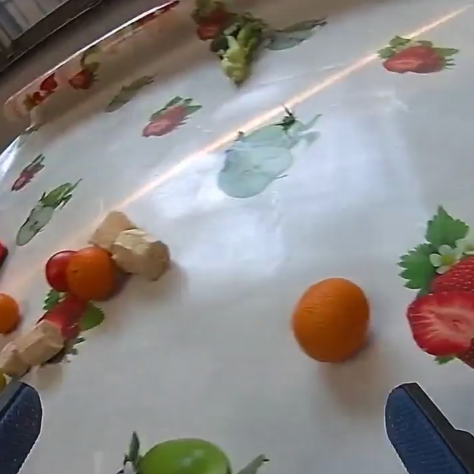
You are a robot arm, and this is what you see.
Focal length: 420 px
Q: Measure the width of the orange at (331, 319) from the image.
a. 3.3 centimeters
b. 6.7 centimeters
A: a.
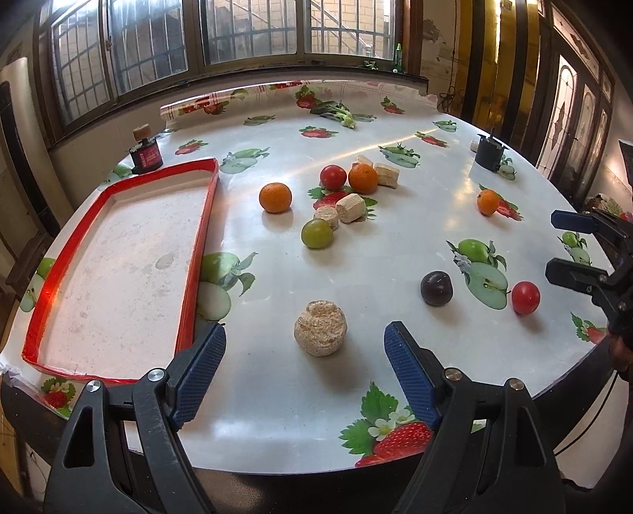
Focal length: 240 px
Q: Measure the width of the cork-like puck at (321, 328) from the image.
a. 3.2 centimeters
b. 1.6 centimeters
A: a.
